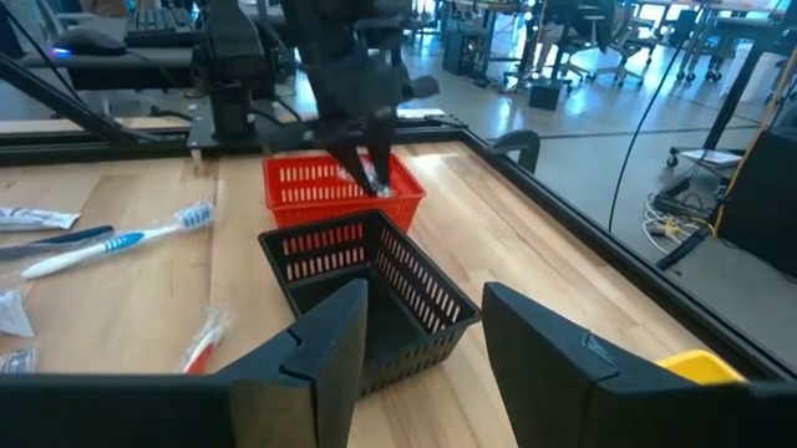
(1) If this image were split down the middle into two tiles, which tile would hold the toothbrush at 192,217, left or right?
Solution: Left
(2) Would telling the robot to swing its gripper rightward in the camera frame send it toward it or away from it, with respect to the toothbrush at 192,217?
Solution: Away from it
